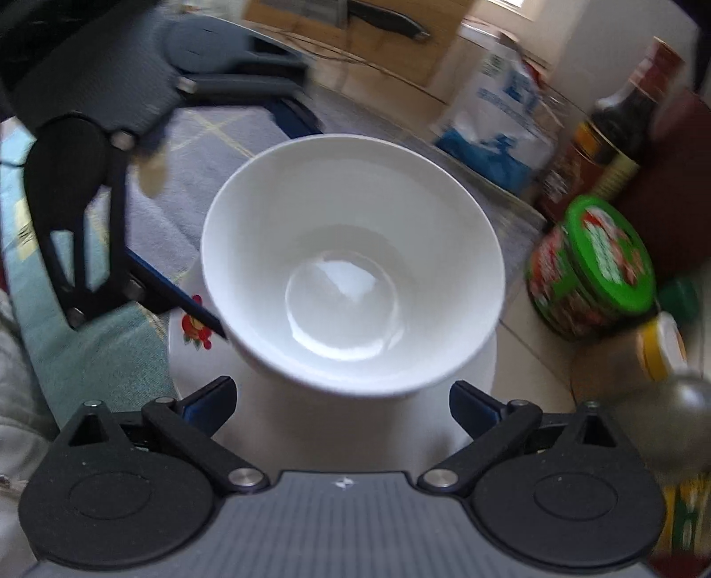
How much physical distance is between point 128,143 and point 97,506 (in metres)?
0.132

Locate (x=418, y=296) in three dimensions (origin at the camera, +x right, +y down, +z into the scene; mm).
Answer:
(33, -2, 140)

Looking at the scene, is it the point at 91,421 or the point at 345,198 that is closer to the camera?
the point at 91,421

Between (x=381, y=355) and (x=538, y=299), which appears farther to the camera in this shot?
(x=538, y=299)

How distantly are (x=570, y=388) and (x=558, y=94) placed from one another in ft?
1.080

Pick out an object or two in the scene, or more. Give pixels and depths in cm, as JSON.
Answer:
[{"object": "top bowl", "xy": [350, 266], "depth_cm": 14.7}]

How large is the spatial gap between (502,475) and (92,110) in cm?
18.4

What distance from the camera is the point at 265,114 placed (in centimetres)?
32.5

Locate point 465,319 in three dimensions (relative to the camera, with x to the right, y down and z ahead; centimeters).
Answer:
(4.3, 0.6, 11.1)

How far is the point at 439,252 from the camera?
14.0cm

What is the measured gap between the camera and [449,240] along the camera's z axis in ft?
0.448

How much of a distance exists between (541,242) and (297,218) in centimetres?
23.4

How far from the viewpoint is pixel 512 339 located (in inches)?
9.20

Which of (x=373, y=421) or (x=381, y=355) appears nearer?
(x=381, y=355)

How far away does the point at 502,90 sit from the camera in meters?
0.272

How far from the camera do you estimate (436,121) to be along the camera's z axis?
1.179 ft

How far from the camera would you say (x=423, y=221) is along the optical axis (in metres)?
0.144

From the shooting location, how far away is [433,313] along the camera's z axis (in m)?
0.129
